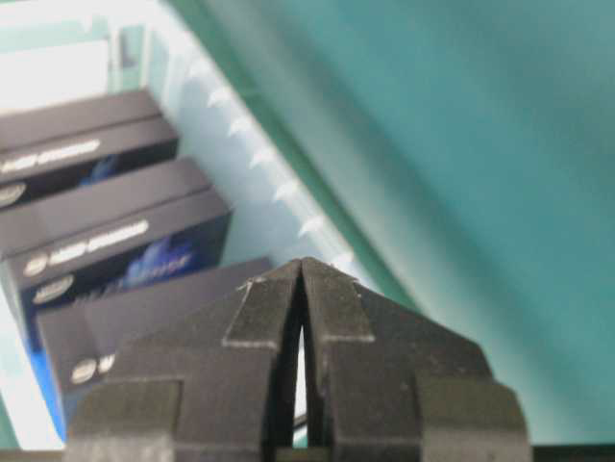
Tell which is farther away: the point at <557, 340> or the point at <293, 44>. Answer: The point at <293, 44>
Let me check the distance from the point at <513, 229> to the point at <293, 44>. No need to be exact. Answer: Approximately 13 in
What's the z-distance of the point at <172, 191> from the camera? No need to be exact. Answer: Approximately 17 in
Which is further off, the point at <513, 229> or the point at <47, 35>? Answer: The point at <513, 229>
